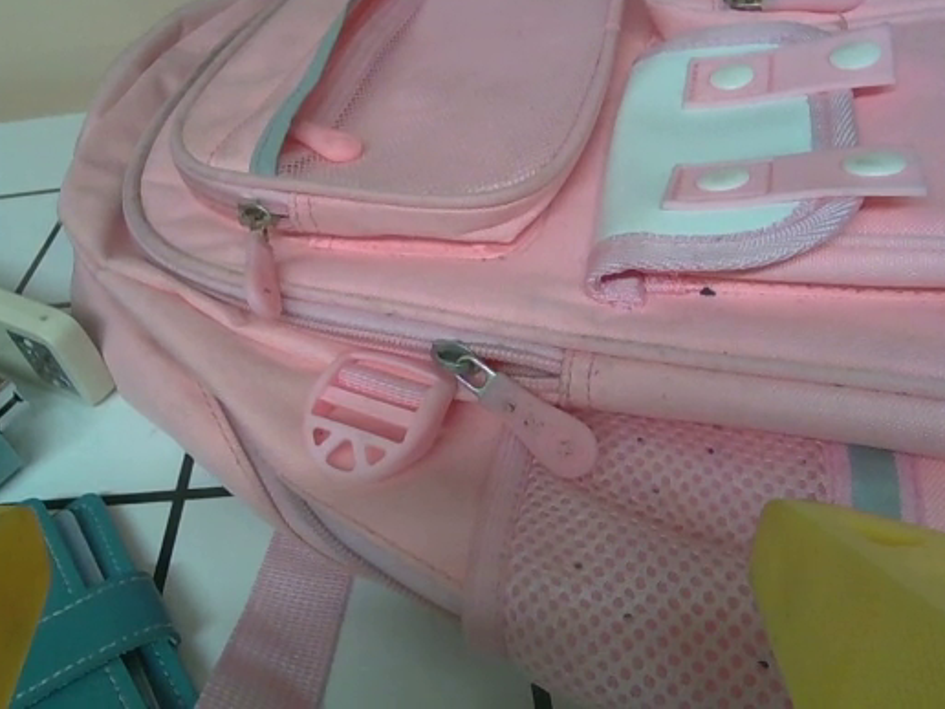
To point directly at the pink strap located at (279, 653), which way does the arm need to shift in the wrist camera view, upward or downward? Down.
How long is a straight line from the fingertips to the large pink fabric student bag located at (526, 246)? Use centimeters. 12.7 centimeters.
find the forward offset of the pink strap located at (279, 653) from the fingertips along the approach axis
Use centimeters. 5.1 centimeters.
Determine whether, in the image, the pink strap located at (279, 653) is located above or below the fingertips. Below.
